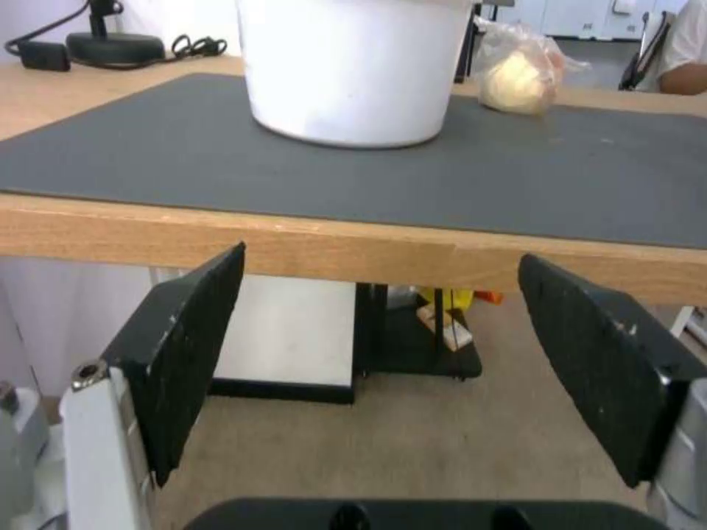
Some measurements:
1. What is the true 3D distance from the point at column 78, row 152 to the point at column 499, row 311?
approximately 154 cm
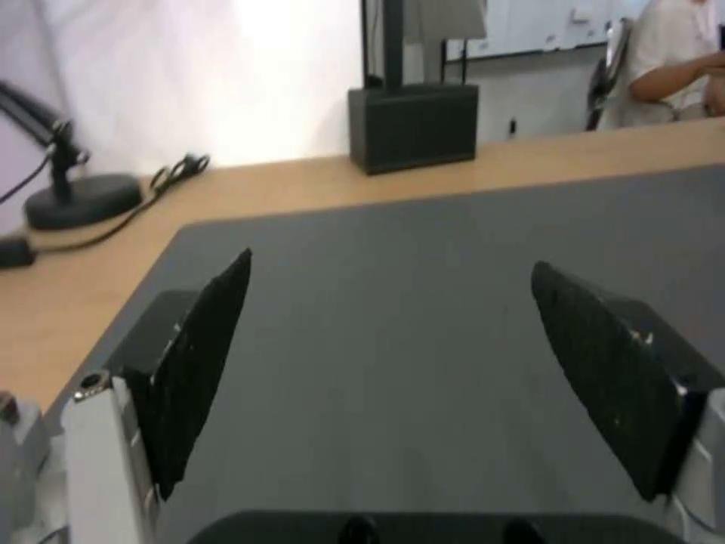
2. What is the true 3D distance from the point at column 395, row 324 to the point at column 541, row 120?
approximately 328 cm
